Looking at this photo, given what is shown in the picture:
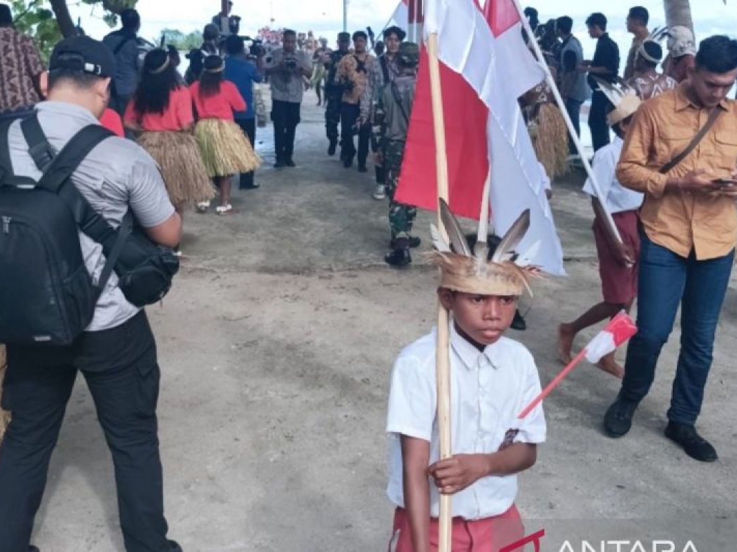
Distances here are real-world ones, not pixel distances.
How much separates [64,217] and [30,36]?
422 cm

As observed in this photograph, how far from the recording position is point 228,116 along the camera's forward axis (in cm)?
818

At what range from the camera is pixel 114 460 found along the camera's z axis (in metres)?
2.83

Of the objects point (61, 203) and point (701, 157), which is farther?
point (701, 157)

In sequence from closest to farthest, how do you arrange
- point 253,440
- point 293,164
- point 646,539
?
point 646,539 < point 253,440 < point 293,164

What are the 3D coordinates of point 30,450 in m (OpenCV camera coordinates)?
(-1.10, 0.57, 2.74)

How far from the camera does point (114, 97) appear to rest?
312 inches

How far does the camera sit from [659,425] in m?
4.17

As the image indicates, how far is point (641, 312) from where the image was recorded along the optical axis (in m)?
3.84

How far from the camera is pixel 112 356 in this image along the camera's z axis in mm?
2668

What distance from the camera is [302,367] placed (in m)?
4.76

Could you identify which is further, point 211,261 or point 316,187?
point 316,187

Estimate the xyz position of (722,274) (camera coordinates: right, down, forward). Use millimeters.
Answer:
(1557, -8, 3712)

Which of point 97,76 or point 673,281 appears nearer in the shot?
point 97,76

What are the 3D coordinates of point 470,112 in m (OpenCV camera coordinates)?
(0.37, -0.60, 3.08)

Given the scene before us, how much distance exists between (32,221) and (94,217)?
21 cm

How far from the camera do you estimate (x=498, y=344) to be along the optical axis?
205 cm

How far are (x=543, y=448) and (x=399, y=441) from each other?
2071 mm

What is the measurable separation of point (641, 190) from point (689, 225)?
256 mm

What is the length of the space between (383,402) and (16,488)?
2.01m

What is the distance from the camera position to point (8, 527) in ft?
8.93

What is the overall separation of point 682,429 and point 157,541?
2.44m

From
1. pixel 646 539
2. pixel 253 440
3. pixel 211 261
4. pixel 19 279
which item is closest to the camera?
pixel 19 279
